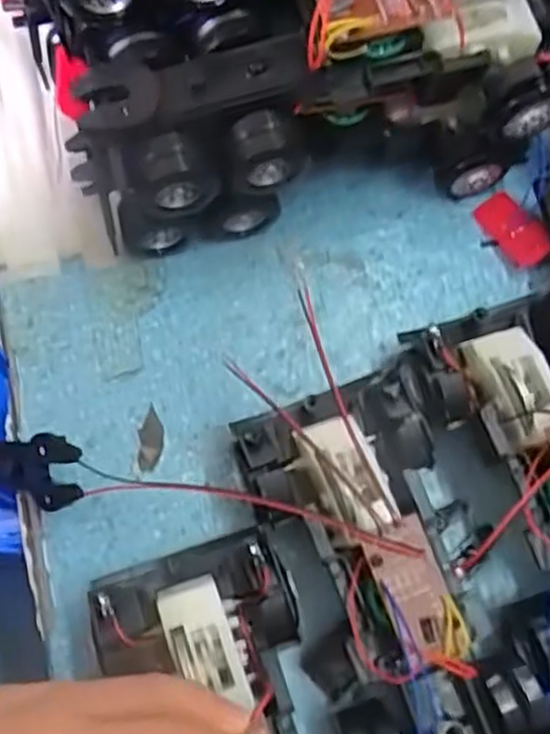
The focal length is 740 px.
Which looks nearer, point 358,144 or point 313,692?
point 313,692

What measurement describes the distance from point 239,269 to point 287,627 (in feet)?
0.520

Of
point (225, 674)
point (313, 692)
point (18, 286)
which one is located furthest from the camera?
point (18, 286)

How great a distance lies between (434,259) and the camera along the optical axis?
1.139 feet

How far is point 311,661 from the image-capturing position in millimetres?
286

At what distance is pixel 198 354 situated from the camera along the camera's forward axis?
12.66 inches

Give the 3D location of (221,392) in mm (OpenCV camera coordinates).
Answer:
(-24, 11, 319)

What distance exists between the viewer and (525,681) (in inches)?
10.60

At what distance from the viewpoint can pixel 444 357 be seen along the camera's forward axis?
29.2 cm

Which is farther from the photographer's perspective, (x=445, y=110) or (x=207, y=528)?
(x=445, y=110)

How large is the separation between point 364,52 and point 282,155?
1.87 inches

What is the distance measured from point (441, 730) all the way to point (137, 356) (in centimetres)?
18.8

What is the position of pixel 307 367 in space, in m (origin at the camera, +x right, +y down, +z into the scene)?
(0.014, 0.001, 0.325)

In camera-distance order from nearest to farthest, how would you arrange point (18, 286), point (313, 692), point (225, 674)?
point (225, 674)
point (313, 692)
point (18, 286)

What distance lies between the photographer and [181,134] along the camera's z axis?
27.9 centimetres

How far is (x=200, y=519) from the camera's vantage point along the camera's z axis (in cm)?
30.1

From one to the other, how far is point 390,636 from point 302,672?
0.050 m

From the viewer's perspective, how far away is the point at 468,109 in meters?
0.340

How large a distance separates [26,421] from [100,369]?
3.9cm

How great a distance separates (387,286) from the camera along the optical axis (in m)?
0.342

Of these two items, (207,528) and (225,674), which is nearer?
(225,674)

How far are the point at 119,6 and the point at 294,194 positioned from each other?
0.373ft

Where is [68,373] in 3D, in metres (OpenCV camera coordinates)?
(-0.090, 0.003, 0.314)
